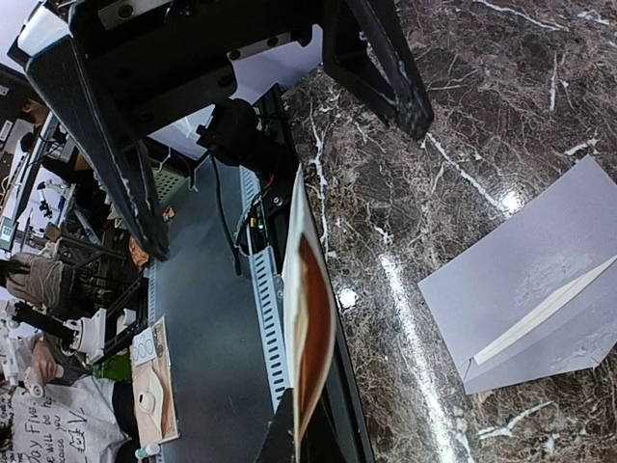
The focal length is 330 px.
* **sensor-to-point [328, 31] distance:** 12.3 cm
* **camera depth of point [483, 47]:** 33.6 cm
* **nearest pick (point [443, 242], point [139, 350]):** point [443, 242]
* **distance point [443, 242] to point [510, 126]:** 14.7 cm
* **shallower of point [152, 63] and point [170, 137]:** point [152, 63]
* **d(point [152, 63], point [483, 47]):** 40.8 cm
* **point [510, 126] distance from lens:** 29.1 cm
